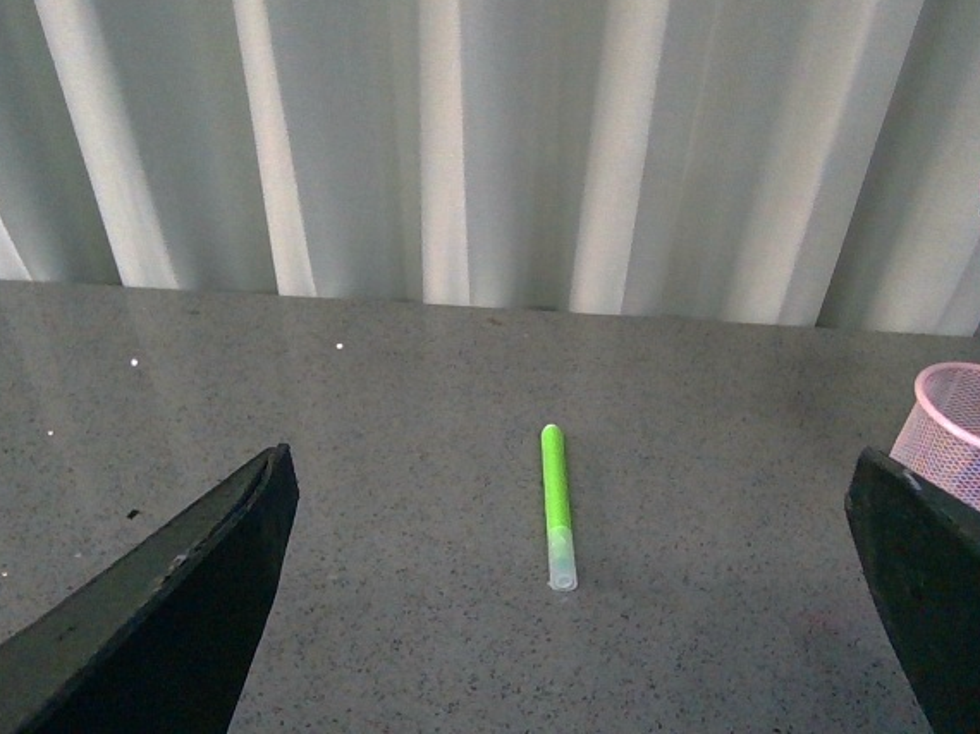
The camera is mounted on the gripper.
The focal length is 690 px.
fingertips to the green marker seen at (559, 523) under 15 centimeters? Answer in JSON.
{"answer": false}
